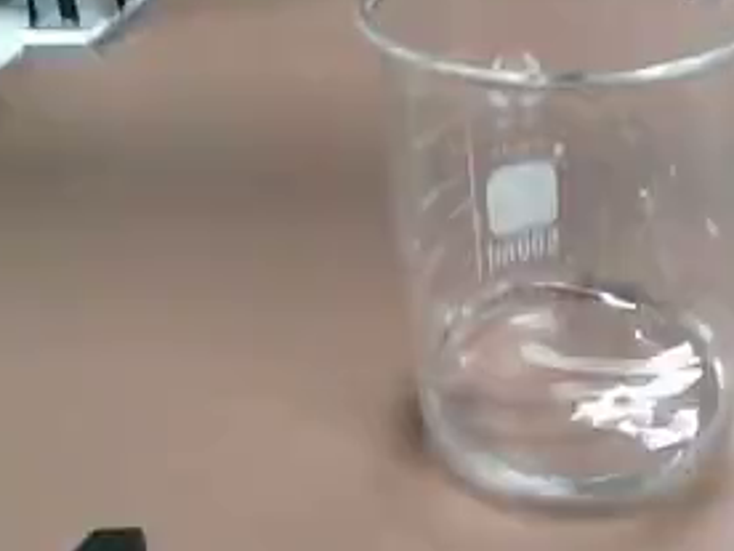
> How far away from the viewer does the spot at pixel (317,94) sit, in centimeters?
49.0 cm.
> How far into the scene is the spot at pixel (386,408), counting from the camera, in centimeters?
30.0 cm.
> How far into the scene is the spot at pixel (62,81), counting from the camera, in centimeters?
54.3 cm.
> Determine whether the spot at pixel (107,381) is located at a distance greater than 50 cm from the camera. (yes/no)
No.
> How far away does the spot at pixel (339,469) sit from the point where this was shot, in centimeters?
28.2 cm.
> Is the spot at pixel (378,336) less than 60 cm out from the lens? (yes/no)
Yes.
